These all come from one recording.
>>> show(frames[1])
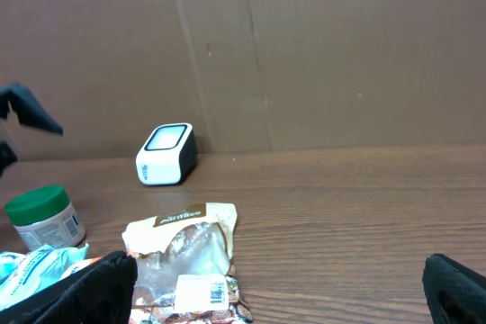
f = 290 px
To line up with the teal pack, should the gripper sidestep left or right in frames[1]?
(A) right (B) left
(B) left
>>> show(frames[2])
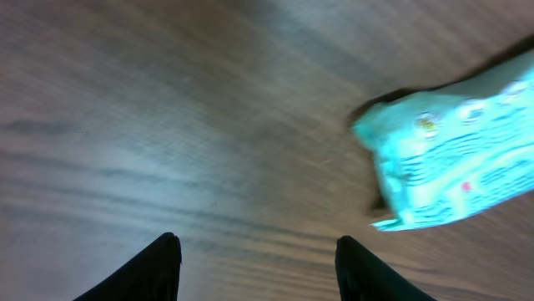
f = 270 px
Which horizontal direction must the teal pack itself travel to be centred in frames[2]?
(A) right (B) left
(B) left
